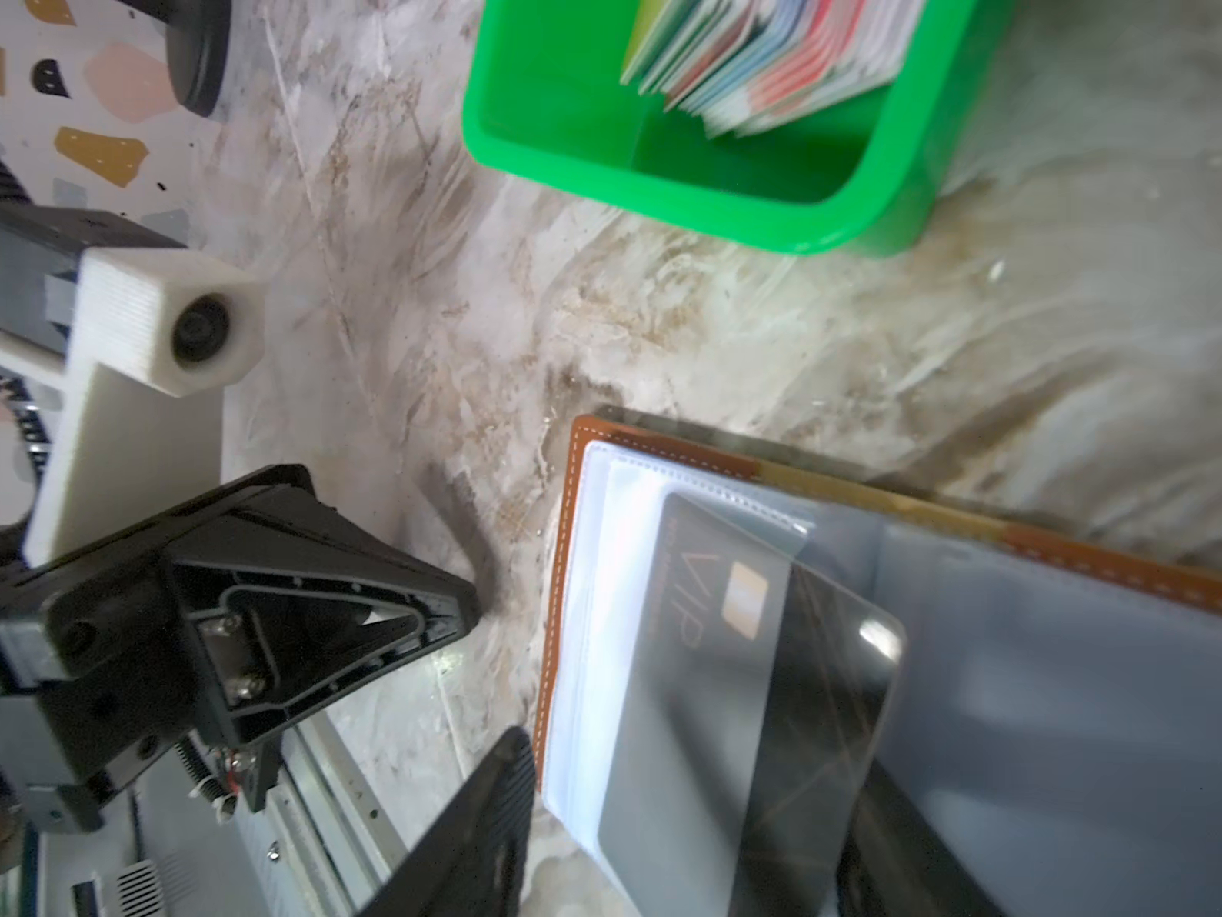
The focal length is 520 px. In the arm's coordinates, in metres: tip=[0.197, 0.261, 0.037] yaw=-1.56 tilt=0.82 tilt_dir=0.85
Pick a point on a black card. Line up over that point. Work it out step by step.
Black card: pixel (749, 679)
Going straight down, the gripper lands at: (696, 745)
Gap right in the picture ≈ 0.012 m
Gap up in the picture ≈ 0.014 m
Picture right, in the arm's axes = (cos(yaw), sin(yaw)) = (cos(-1.56), sin(-1.56)) = (0.011, -1.000)
Picture up, in the arm's axes = (-sin(yaw), cos(yaw)) = (1.000, 0.011)
Move = gap right · picture right + gap up · picture up = 0.012 · (0.011, -1.000) + 0.014 · (1.000, 0.011) = (0.014, -0.012) m
Target = tip + move = (0.197, 0.261) + (0.014, -0.012) = (0.211, 0.249) m
Length of the move = √(0.014² + (-0.012)²) = 0.018 m
Lined up to begin with (within 0.02 m)? 0.018 < 0.02, so yes
